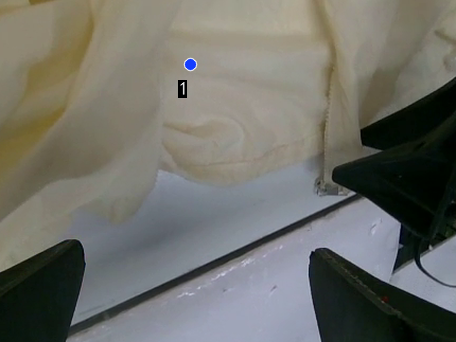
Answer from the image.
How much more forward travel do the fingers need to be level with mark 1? Around 5.8 inches to go.
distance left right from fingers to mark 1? 0.3 inches to the left.
